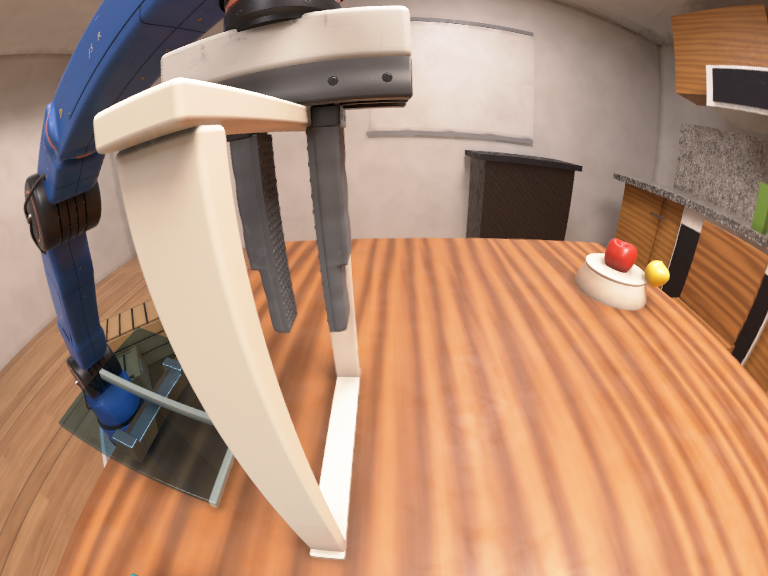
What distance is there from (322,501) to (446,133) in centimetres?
288.8

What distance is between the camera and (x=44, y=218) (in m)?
0.218

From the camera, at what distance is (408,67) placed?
0.111m

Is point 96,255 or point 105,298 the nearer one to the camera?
point 105,298

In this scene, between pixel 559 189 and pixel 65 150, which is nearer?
pixel 65 150

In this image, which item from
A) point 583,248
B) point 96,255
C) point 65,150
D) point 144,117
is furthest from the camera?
point 96,255

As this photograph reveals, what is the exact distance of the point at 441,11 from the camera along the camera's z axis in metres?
1.946

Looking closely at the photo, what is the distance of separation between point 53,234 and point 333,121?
17.61 inches

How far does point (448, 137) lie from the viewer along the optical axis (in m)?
2.551

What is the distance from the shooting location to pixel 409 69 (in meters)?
0.112

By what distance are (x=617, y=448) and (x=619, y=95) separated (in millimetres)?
3740

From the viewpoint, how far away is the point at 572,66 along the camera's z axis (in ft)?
6.860

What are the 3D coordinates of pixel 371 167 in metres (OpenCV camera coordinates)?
(-0.116, -1.117, 2.700)

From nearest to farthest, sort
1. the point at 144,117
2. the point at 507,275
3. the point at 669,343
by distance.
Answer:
1. the point at 144,117
2. the point at 669,343
3. the point at 507,275

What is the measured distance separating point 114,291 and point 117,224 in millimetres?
1120

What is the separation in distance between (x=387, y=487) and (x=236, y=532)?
14.5 centimetres

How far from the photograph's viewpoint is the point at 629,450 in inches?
9.04

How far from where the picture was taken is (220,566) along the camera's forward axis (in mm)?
153

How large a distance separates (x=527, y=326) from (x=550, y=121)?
9.663 ft

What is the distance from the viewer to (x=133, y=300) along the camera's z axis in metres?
2.096

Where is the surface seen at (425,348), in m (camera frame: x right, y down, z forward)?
(0.057, 0.084, 0.417)

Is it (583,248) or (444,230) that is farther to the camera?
(444,230)

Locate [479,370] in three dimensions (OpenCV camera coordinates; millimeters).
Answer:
(123, 106, 372)
